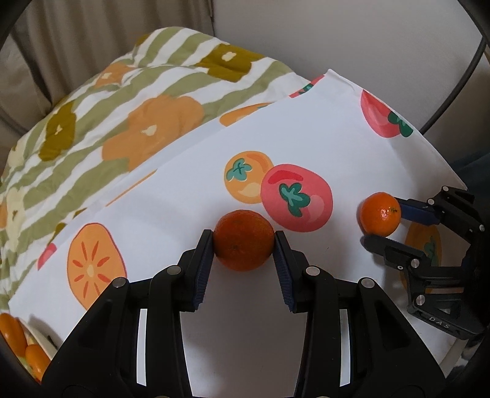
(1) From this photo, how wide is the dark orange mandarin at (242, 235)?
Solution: 36 mm
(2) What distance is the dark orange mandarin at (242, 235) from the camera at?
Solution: 102 mm
